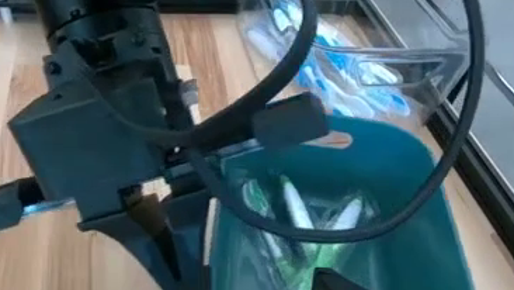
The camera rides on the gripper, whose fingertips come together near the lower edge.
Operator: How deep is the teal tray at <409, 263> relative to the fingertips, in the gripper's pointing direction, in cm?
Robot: 17.6 centimeters.
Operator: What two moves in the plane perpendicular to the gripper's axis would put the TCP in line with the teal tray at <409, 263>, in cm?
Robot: Right: 11.5 centimeters, then down: 8.7 centimeters.
